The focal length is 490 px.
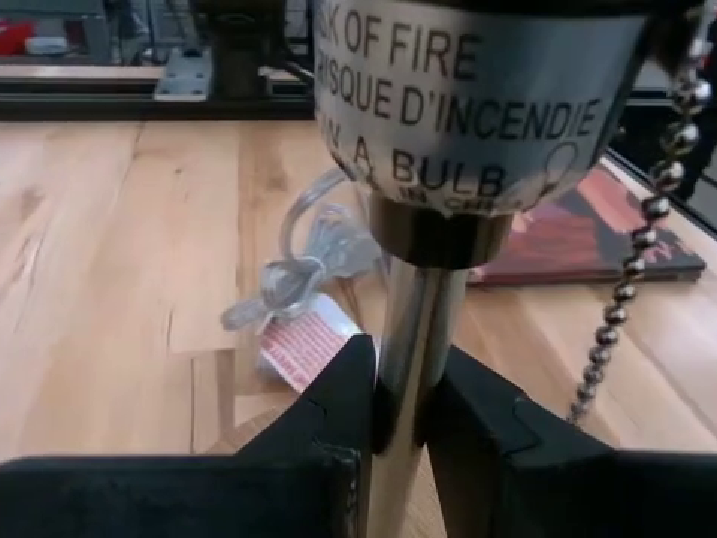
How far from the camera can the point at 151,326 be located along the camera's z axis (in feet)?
0.857

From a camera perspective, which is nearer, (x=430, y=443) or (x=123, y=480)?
(x=123, y=480)

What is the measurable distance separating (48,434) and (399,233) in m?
0.208

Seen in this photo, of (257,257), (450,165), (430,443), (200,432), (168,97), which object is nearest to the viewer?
(450,165)

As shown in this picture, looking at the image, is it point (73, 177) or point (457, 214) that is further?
point (73, 177)

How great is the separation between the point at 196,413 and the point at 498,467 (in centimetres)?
19.0

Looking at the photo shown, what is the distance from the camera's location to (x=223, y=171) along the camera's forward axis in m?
0.406

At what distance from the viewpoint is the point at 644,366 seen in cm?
26.5

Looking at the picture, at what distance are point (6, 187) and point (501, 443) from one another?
1.357 feet

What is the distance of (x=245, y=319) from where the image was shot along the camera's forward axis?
0.253 m

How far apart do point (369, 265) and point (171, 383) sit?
134 millimetres

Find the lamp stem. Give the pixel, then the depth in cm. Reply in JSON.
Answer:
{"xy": [405, 372], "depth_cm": 8.2}

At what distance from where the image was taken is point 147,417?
21.8 cm

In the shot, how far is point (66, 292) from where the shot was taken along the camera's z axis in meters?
0.275

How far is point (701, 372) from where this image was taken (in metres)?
0.266

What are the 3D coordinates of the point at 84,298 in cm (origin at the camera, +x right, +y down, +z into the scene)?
(-15.6, 1.7, 27.4)

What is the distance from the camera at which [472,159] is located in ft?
0.198

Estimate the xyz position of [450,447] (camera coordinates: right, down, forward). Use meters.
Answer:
(0.015, 0.030, 0.080)

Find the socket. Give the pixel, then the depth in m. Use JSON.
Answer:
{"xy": [478, 90], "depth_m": 0.056}
